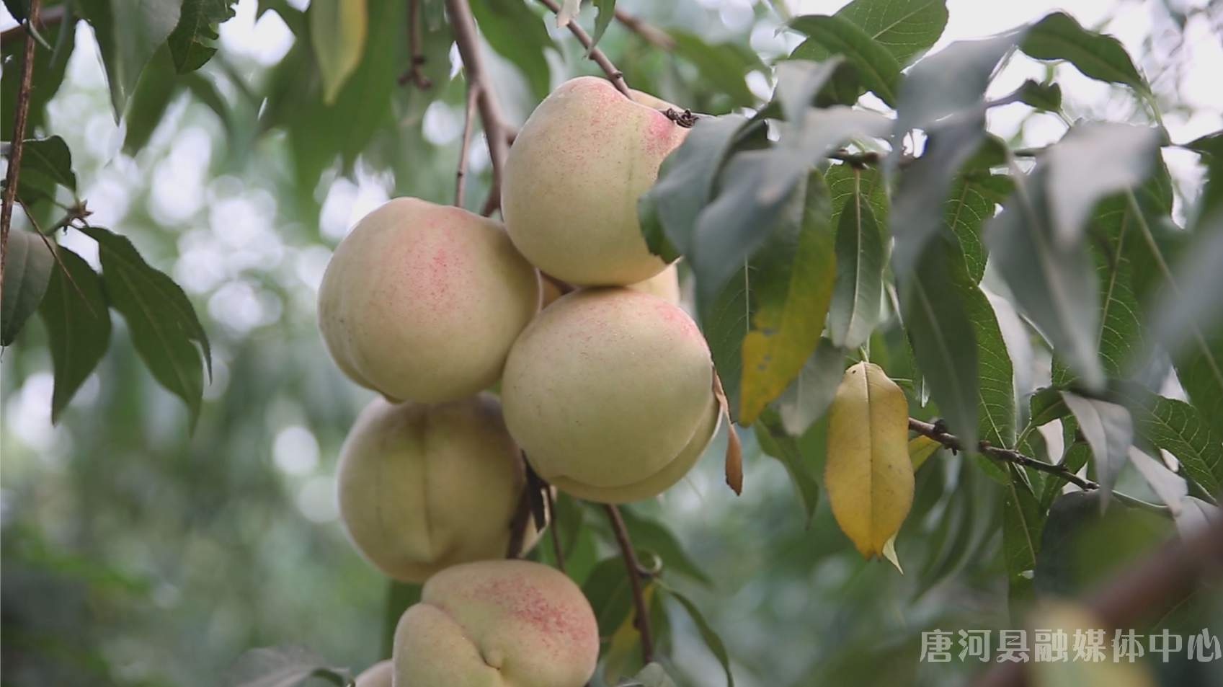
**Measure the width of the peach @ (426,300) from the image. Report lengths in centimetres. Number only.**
7.2

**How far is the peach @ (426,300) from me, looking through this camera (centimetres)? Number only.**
53.2

